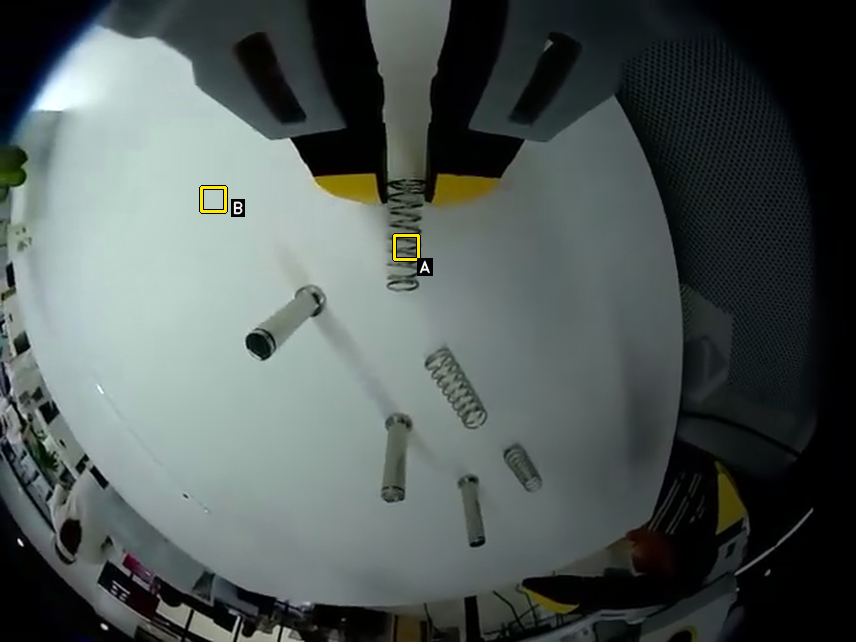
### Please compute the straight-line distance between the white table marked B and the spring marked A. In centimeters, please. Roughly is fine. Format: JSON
{"value_cm": 12}

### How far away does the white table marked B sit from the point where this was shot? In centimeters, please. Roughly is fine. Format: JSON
{"value_cm": 12}

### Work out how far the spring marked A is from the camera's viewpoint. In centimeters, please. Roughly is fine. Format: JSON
{"value_cm": 13}

